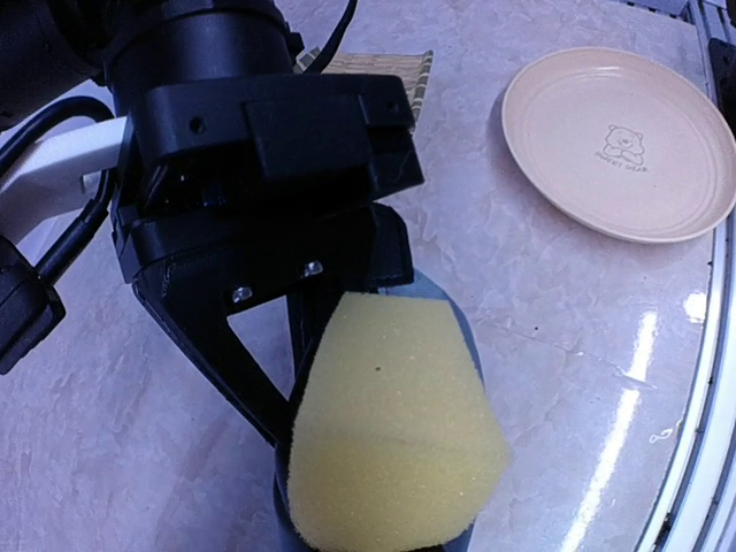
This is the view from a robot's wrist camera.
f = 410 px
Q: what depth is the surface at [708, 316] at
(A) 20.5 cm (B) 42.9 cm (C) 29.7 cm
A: A
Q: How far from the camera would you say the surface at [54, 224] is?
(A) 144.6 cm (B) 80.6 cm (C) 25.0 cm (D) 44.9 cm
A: D
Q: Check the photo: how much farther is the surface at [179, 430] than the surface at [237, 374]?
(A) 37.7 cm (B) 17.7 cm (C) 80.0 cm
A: B
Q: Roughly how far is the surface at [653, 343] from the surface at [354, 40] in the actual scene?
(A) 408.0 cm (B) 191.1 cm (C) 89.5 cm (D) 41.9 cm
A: D
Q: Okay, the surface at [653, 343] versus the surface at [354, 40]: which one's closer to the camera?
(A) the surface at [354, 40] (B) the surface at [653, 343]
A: B
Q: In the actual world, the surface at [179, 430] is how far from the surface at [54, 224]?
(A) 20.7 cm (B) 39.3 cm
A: B
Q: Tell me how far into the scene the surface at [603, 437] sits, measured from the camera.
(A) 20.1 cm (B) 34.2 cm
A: A
